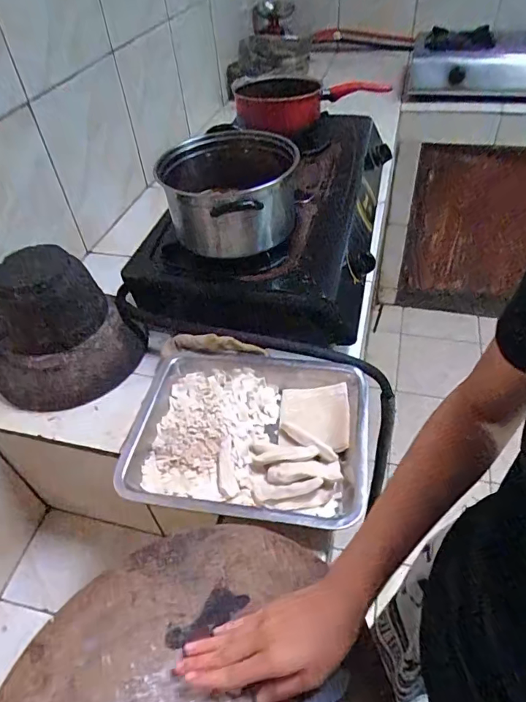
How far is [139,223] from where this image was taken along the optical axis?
1090mm

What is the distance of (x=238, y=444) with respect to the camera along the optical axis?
2.010 ft

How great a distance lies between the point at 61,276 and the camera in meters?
0.69

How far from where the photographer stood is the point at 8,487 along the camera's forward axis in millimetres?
786

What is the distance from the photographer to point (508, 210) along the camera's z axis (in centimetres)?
167.7

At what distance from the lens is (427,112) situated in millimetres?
1536

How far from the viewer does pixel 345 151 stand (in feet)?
3.60

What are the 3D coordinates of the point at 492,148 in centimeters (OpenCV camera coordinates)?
(78.3, -69.3, 158.0)

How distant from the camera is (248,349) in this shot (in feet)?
2.28

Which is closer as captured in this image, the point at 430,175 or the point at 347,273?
the point at 347,273

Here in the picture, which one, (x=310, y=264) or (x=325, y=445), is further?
(x=310, y=264)

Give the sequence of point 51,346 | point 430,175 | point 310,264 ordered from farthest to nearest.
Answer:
point 430,175
point 310,264
point 51,346

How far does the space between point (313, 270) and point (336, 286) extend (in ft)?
0.15

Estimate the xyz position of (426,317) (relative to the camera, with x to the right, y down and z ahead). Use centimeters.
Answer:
(70.8, -14.4, 200.4)

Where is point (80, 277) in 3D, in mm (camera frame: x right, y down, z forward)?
(-282, -114, 716)

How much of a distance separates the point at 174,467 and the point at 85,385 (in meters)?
0.20

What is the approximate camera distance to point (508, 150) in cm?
157.1

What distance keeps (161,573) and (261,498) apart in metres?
0.15

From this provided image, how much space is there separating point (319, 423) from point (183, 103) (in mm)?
1623

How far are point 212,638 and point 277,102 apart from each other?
909 mm

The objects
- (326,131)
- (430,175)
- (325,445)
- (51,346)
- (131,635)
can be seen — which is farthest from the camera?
(430,175)

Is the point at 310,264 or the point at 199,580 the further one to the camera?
the point at 310,264

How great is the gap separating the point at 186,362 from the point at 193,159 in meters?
0.34
